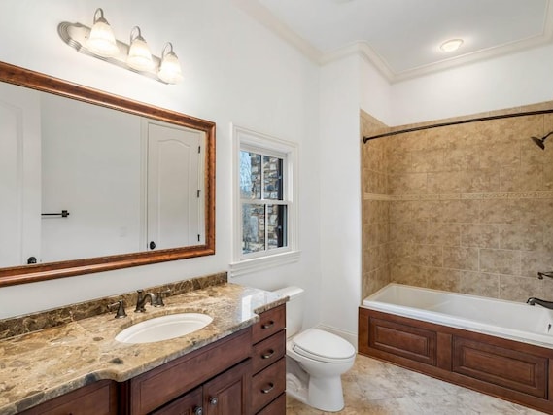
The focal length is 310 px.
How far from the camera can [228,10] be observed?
7.03 ft

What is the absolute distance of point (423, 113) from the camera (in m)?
3.34

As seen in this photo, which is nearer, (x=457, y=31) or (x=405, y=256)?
(x=457, y=31)

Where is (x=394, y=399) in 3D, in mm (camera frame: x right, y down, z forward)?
(836, 1367, 2181)

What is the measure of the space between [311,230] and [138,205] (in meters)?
1.71

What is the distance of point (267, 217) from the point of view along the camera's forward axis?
2.64 meters

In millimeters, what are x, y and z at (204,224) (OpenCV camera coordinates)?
(-462, 106, 1983)

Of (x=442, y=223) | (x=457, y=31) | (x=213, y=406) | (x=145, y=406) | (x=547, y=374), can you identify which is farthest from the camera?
(x=442, y=223)

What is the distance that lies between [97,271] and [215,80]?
1.36 meters

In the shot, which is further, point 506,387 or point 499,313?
point 499,313

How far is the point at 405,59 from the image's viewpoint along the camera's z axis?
10.1 ft

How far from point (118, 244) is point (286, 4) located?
2013 millimetres

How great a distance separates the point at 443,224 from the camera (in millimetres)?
3222

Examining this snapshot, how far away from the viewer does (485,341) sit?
2.28 m

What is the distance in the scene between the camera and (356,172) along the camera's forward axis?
2846 millimetres

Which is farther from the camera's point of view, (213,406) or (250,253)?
(250,253)

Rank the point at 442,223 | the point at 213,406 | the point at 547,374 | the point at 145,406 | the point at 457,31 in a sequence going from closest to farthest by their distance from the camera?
the point at 145,406
the point at 213,406
the point at 547,374
the point at 457,31
the point at 442,223

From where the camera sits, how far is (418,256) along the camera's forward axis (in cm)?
337

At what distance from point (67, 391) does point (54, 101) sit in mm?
1176

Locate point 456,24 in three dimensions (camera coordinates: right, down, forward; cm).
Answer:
(147, -149, 250)

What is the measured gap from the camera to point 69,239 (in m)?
1.43

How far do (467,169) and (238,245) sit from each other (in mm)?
2452

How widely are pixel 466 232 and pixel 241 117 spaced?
2.51 m
